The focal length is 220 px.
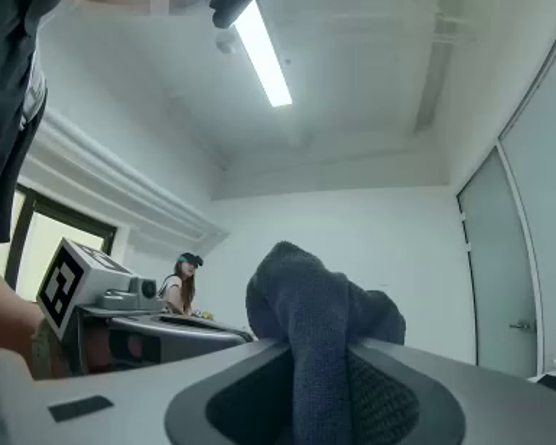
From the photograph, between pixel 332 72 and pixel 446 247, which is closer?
pixel 446 247

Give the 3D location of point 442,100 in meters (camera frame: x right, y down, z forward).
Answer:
(1.883, -1.483, 1.924)

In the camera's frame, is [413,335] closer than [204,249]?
Yes

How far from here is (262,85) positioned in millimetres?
1600

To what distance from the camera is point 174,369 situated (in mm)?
70

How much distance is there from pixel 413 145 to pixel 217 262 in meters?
2.967

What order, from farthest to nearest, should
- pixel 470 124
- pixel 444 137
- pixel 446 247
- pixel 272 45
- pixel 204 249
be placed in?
pixel 204 249 > pixel 444 137 > pixel 446 247 > pixel 470 124 > pixel 272 45

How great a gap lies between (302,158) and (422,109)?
1741mm

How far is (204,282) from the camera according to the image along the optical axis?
109.73 inches

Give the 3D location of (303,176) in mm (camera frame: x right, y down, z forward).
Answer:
(328, -592, 2773)

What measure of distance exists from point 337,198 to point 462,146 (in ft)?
4.895

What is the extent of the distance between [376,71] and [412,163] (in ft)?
3.828

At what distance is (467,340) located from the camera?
4.774 feet

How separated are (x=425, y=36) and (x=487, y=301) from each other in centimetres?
248.5

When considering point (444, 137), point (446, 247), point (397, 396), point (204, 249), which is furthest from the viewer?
point (204, 249)

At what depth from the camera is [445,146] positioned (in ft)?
6.729

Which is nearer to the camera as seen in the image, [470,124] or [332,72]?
[470,124]

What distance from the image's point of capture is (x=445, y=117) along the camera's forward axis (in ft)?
6.353

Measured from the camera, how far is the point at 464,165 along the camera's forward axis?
1.648m

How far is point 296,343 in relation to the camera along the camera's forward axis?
0.279 feet

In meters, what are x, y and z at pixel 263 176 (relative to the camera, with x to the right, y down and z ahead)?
(-0.208, -0.631, 3.017)

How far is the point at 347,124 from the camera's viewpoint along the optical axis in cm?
274.8

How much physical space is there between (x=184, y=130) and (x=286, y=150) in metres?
1.404
